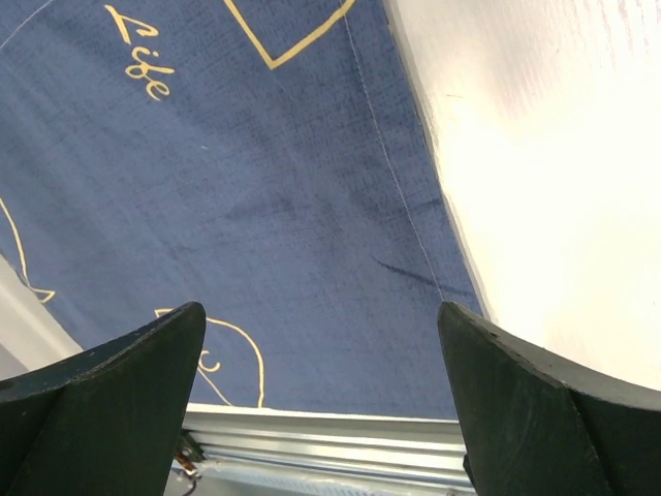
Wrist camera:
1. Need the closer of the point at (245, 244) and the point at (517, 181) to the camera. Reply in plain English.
Closer: the point at (517, 181)
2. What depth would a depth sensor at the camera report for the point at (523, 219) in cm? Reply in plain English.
Its depth is about 22.5 cm.
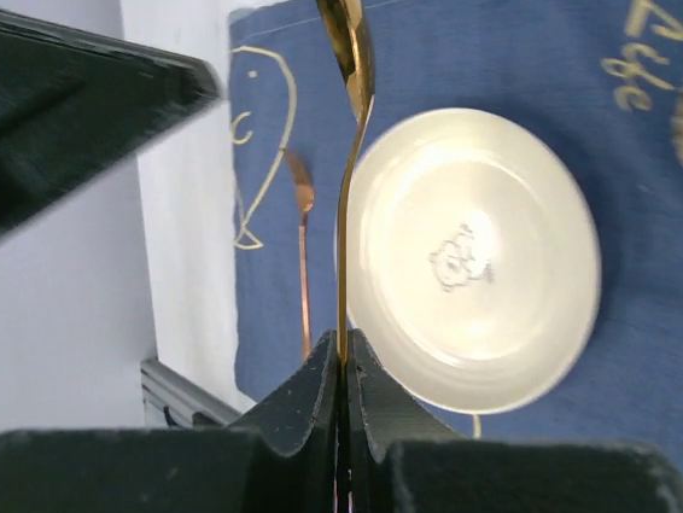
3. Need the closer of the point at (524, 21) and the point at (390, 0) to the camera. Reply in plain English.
Closer: the point at (524, 21)
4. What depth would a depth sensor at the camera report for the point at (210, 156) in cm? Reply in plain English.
Its depth is about 55.8 cm.
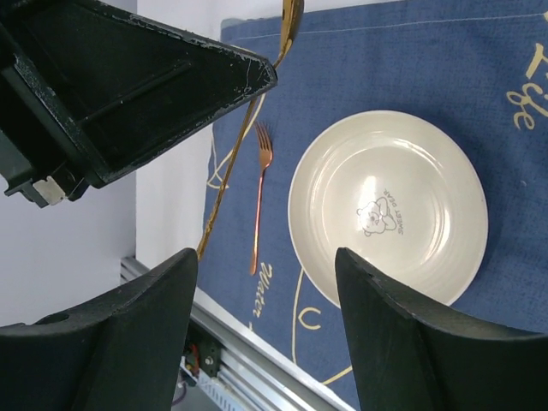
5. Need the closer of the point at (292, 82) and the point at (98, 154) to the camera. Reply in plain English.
Closer: the point at (98, 154)
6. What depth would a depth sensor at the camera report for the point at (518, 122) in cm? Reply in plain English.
Its depth is about 24.6 cm.
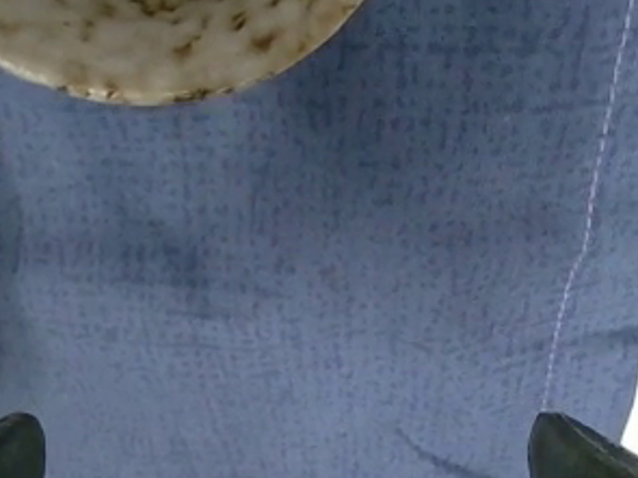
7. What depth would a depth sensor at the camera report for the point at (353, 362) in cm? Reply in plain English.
Its depth is about 18.8 cm.
